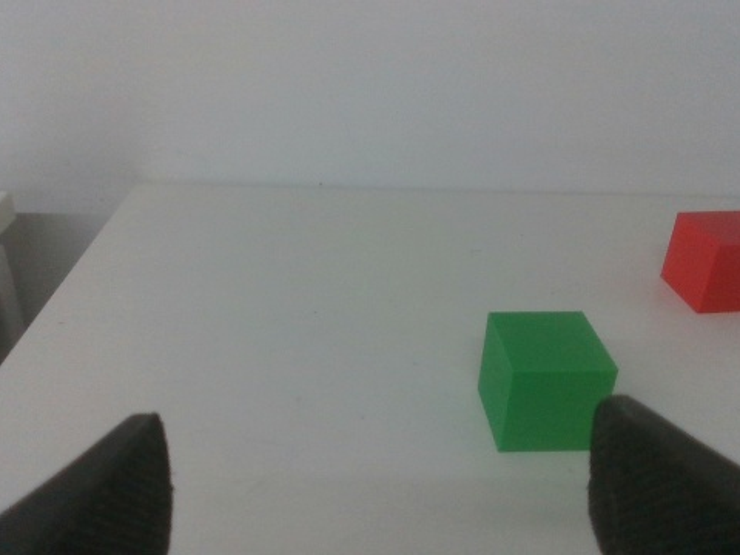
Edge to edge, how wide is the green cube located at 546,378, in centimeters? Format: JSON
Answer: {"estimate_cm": 7.3}
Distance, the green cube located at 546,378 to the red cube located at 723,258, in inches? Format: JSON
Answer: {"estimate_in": 8.0}
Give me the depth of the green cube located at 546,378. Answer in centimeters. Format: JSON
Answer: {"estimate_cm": 33.4}
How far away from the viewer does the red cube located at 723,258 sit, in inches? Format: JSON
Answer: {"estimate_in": 18.1}
